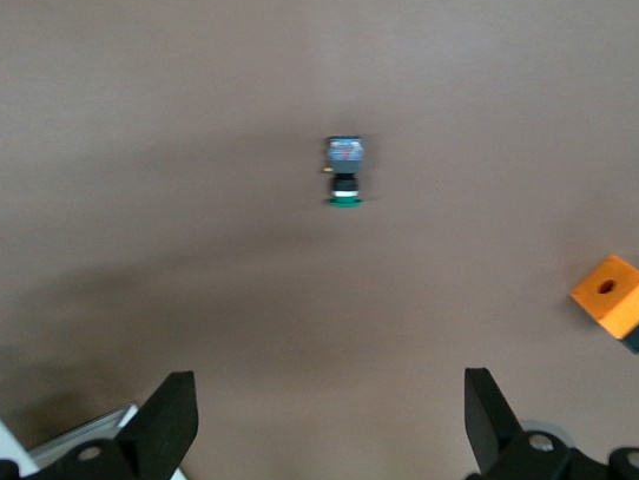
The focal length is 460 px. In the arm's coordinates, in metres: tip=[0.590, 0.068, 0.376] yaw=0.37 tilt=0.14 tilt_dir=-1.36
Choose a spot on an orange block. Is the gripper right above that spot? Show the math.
Orange block: pixel (625, 301)
Going straight down, the gripper lands at: (355, 184)
Gap right in the image ≈ 0.294 m
Gap up in the image ≈ -0.122 m
Image right, in the arm's axes = (cos(yaw), sin(yaw)) = (cos(0.37), sin(0.37)) = (0.932, 0.362)
Image up, in the arm's axes = (-sin(yaw), cos(yaw)) = (-0.362, 0.932)
Move = gap right * image right + gap up * image up = 0.294 * (0.932, 0.362) + (-0.122) * (-0.362, 0.932) = (0.318, -0.007) m
New position = tip + move = (0.590, 0.068) + (0.318, -0.007) = (0.908, 0.061) m
Distance to move = sqrt(0.318^2 + (-0.007)^2) = 0.318 m
Lined up (within 0.02 m)? 0.318 >= 0.02, so no
